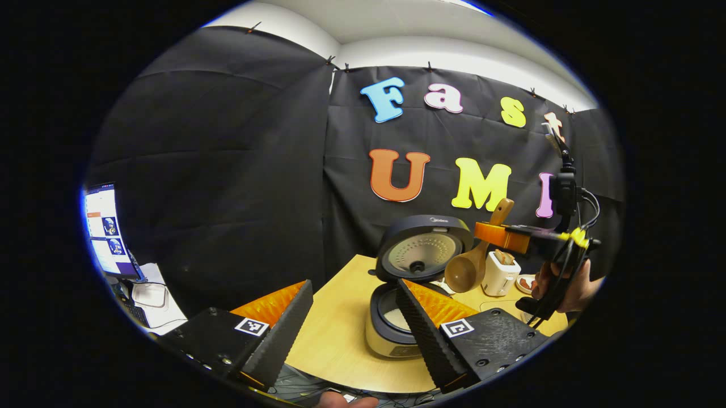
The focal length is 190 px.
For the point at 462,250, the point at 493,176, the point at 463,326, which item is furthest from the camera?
the point at 493,176

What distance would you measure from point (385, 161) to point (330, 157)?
0.293 m

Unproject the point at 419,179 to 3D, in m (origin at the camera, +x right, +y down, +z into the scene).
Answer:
(0.291, -0.141, 0.858)

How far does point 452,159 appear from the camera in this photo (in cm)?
80.7

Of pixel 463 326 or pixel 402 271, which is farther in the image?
pixel 402 271

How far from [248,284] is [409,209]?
0.893 meters

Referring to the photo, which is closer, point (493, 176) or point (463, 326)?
point (463, 326)

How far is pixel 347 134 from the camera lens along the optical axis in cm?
90.2

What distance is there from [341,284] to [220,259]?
1.691 feet

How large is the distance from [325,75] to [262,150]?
2.157 feet

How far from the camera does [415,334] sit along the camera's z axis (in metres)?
0.087

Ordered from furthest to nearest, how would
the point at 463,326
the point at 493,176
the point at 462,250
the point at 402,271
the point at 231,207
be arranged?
the point at 493,176
the point at 231,207
the point at 402,271
the point at 462,250
the point at 463,326

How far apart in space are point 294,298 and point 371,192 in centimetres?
83.1

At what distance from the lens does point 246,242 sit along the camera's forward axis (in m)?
0.648

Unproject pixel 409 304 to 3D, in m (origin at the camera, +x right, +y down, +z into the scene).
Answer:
(0.035, 0.081, 0.110)

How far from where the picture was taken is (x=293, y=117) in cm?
72.0

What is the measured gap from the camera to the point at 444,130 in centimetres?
79.4

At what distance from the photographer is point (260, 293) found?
702mm

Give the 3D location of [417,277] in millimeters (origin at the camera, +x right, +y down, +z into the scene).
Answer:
(145, 213, 416)

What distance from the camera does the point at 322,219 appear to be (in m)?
0.994

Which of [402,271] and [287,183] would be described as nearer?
[402,271]

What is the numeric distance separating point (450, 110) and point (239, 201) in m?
1.116

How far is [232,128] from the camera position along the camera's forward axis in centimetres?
50.7
